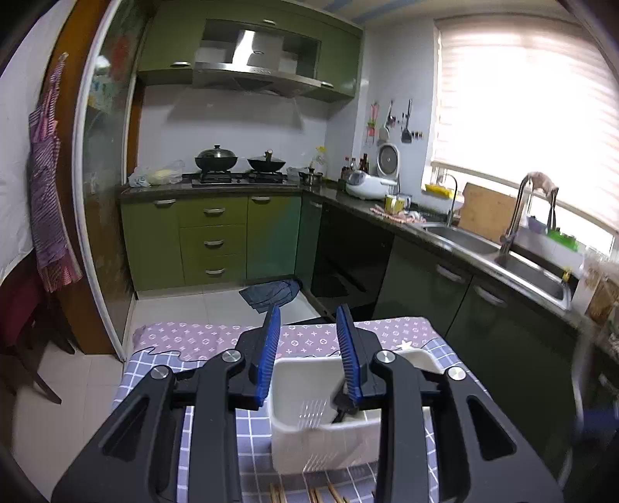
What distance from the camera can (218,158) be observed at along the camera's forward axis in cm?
146.3

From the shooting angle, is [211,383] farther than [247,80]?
No

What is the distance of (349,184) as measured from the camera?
1.514 metres

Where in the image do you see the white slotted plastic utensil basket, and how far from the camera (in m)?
(309, 387), 0.175 m

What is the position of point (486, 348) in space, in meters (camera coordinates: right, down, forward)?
(0.619, 0.326, 0.600)

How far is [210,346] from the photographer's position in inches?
14.05

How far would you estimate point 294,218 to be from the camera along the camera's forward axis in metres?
1.746

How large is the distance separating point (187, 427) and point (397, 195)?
5.239 feet

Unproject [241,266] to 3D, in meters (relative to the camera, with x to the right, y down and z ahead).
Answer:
(-0.482, 0.092, 1.720)

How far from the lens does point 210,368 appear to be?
0.237 feet

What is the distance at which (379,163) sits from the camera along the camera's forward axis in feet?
5.316

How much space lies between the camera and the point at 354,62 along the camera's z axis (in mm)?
1553

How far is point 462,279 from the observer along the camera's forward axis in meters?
0.702

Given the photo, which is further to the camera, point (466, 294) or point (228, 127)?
point (228, 127)

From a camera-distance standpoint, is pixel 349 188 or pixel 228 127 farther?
pixel 228 127

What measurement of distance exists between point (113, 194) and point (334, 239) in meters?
1.395

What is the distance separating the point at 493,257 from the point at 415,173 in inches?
34.90

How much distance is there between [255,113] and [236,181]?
73.2 cm
